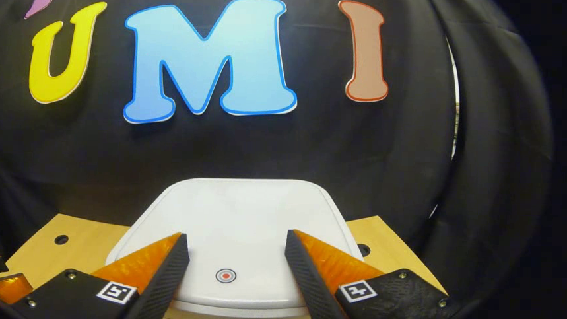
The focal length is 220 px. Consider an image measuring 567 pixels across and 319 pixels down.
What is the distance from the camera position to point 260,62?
0.386 m

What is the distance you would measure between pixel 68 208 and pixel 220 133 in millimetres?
639

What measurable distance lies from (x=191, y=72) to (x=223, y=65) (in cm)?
6.8

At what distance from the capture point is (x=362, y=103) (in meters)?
0.492

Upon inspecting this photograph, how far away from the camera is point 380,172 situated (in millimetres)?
599

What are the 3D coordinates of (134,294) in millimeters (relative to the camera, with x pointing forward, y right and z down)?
(55, -58, 69)

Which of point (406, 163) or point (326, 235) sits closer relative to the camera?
point (326, 235)

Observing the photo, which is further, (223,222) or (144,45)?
(144,45)

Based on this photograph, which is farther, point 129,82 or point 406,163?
point 406,163

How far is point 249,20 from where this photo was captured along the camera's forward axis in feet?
1.151

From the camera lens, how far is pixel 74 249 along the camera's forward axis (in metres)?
0.327

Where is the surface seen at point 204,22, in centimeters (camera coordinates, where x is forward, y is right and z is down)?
(33.6, -14.8, -33.3)

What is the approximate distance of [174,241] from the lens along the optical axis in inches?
4.93

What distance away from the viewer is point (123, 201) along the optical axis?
451mm

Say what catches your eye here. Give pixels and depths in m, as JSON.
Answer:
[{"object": "table", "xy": [84, 238], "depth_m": 0.387}, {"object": "bin lid", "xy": [235, 219], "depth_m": 0.217}]

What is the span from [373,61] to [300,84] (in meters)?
0.229

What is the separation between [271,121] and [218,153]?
14.1 centimetres

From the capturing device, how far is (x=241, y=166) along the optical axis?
47.4 cm
